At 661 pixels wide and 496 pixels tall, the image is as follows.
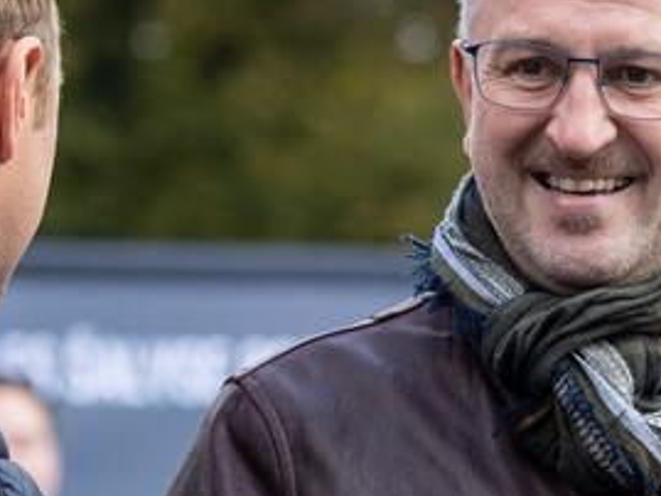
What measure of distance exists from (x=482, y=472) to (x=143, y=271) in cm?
1019

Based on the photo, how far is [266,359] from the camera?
6.71 metres

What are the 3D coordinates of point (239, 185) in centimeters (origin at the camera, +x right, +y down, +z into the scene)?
(-60, -41, 3685)

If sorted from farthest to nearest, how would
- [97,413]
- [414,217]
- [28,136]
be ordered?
[414,217]
[97,413]
[28,136]

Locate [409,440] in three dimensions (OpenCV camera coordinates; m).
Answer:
(0.09, 0.23, 6.50)

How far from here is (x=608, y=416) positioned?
622cm

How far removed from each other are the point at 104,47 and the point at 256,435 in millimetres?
31937

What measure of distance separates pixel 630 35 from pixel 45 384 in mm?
9909

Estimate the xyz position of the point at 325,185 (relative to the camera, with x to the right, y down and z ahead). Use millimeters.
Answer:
(-32, -402, 35758)

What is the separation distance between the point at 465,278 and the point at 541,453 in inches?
10.9

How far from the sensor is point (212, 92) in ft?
127

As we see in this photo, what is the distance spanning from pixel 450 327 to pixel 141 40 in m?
32.4

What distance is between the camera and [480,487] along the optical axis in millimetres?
6411

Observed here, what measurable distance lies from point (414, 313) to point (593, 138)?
0.52m

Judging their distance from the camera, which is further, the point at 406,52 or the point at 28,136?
the point at 406,52

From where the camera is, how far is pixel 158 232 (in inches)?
1448

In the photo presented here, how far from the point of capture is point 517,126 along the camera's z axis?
6.54 metres

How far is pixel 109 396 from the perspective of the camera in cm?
1625

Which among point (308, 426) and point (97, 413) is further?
point (97, 413)

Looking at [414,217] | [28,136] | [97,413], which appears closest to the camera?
[28,136]

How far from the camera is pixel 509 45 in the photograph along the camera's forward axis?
21.5 feet

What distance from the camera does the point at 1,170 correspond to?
18.9 ft

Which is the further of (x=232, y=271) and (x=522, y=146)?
(x=232, y=271)
